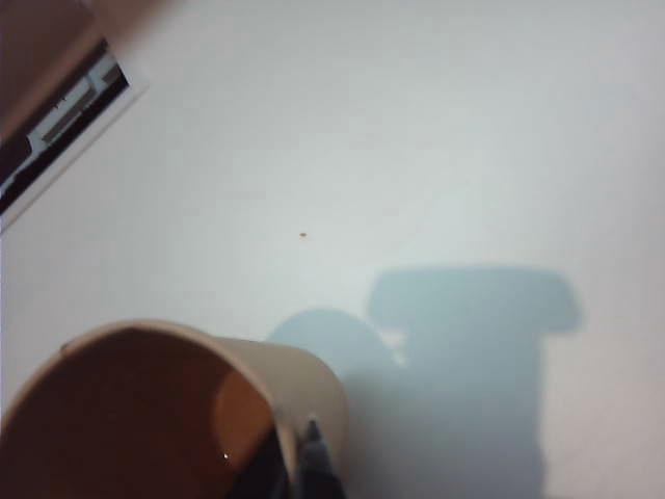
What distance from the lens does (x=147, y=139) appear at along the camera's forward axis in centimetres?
30.1

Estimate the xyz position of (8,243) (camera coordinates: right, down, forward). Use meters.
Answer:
(-0.235, -0.005, 0.335)

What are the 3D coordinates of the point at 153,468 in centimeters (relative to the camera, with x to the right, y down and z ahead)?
(-4.9, 5.7, 12.5)

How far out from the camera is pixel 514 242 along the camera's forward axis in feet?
0.634

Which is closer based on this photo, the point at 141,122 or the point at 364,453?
the point at 364,453

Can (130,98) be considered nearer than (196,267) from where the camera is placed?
No

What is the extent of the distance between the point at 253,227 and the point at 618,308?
17.0 centimetres

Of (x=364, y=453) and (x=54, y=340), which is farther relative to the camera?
(x=54, y=340)

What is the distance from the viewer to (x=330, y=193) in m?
0.235

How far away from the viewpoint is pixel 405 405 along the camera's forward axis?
0.196m

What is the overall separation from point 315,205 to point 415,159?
54mm

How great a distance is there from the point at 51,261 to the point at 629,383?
12.91 inches

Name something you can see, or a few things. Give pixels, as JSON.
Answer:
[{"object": "tan cup", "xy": [156, 417]}]

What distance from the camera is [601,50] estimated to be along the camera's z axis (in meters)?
0.196

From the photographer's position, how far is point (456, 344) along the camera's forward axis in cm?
19.3

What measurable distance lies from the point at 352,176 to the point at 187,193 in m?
0.105

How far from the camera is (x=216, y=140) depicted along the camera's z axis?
275 millimetres

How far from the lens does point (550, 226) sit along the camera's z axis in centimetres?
18.9
